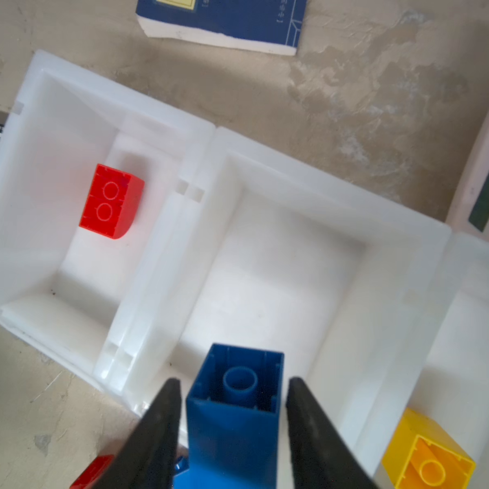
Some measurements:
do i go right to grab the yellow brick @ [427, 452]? yes
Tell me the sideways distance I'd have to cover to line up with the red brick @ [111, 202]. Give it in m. left: 0.091 metres
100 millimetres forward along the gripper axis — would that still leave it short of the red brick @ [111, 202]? yes
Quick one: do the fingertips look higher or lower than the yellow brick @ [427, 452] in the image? higher
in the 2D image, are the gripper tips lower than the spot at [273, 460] no
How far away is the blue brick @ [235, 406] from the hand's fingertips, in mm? about 8 millimetres
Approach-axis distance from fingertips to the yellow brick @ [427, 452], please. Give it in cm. about 2.5 centimetres
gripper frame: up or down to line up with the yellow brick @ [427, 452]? down
